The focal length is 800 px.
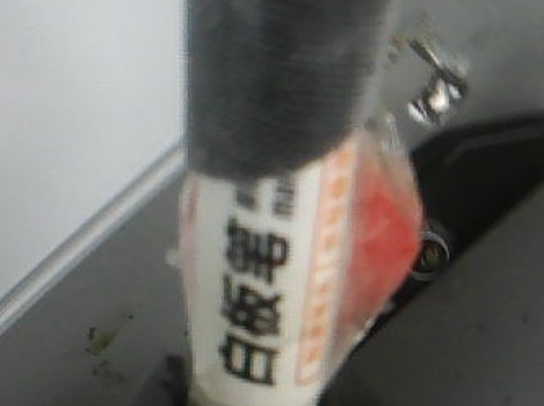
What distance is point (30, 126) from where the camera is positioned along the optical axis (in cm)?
27.6

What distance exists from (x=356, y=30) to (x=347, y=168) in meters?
0.01

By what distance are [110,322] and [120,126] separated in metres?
0.73

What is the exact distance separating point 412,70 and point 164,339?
0.47m

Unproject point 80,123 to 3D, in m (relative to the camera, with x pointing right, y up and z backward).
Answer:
(-0.069, 0.029, -0.291)

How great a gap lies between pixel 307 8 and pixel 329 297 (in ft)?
0.11

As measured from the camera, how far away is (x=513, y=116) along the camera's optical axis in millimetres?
1082

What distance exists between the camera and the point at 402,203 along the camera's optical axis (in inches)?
3.78

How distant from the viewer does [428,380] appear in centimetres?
74.9

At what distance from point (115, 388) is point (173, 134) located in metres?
0.74

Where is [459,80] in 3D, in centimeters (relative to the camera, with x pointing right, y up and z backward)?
(24.5, 15.9, -106.1)

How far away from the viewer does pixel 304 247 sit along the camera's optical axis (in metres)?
0.08

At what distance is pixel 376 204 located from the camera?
9.1cm

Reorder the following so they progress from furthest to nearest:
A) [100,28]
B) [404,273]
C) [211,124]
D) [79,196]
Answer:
[79,196] → [100,28] → [404,273] → [211,124]

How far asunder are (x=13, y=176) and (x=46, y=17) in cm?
6.9

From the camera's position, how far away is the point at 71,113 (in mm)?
285

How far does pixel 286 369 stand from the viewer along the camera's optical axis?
0.09m

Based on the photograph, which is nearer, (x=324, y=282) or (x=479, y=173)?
(x=324, y=282)

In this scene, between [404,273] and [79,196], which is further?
[79,196]

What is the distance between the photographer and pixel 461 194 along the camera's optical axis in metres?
0.94

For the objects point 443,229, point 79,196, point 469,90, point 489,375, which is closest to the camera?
point 79,196

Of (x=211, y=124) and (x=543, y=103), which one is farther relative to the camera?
(x=543, y=103)

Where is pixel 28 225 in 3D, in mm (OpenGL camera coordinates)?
(-96, -9, -315)
